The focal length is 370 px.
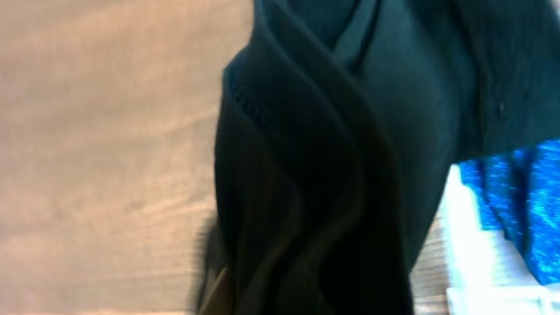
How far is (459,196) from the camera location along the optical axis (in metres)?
0.34

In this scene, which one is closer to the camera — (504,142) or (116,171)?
(504,142)

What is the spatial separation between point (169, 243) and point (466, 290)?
297 millimetres

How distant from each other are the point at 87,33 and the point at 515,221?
1.618 feet

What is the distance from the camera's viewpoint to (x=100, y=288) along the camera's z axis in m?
0.41

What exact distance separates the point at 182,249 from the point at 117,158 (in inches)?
5.26

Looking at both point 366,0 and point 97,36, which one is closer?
point 366,0

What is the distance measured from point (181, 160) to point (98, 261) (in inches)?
6.31

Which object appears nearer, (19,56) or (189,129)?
(189,129)

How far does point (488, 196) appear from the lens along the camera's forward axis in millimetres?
310

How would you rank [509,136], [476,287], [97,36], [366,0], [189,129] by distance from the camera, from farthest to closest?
[97,36] → [189,129] → [476,287] → [509,136] → [366,0]

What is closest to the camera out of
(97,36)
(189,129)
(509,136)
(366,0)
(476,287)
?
(366,0)

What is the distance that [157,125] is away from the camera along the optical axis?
0.41m

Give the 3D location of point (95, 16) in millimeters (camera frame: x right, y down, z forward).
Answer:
(-231, -176, 438)

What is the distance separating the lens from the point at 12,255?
17.49 inches

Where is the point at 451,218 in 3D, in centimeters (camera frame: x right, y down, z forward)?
(15.5, 5.6, 34.1)

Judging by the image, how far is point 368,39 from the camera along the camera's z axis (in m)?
0.25

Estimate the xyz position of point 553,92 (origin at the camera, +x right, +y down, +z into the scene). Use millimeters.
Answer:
(193, -46, 270)

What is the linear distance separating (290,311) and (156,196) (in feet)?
1.19

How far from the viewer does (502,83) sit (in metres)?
0.27

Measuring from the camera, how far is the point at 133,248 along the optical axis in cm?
40.8

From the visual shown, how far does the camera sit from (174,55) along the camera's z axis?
41.1 cm

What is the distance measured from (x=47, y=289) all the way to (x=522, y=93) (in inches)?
20.87
